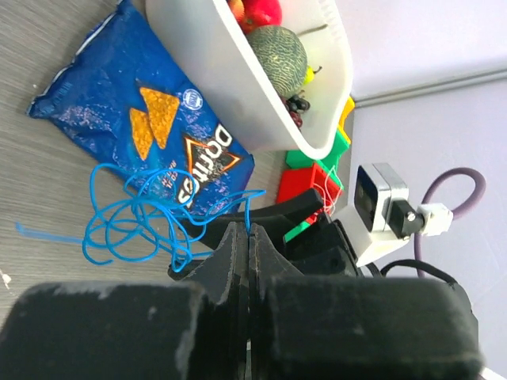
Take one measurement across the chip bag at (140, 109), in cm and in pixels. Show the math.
Physical size ~ 26.6 cm
Opposite edges: (76, 55), (236, 191)
Size in pixels = sqrt((236 - 76)**2 + (191 - 55)**2) = 210 px
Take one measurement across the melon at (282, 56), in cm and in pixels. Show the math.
Physical size ~ 10.3 cm
Opposite edges: (266, 26), (299, 87)
Size in pixels = sqrt((299 - 266)**2 + (87 - 26)**2) = 69 px
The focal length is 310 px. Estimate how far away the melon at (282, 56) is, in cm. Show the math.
Distance from the camera = focal length * physical size / size in pixels = 310 * 10.3 / 69 = 46.3 cm
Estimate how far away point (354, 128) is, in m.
1.03
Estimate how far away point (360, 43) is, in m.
0.80
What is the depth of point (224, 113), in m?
0.46
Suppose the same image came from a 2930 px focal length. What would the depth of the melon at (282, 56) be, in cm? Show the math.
Distance from the camera = focal length * physical size / size in pixels = 2930 * 10.3 / 69 = 437.4 cm
